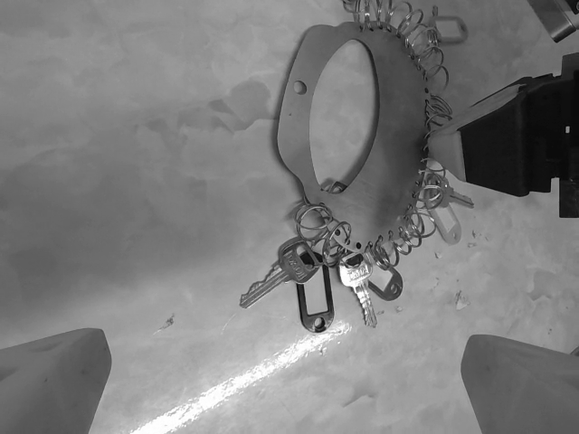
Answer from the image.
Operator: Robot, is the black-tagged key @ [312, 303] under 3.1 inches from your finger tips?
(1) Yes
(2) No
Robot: 2
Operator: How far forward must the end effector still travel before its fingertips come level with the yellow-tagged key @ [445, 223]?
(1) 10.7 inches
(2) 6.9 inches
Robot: 2
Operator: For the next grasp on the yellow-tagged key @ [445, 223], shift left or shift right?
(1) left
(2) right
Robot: 2
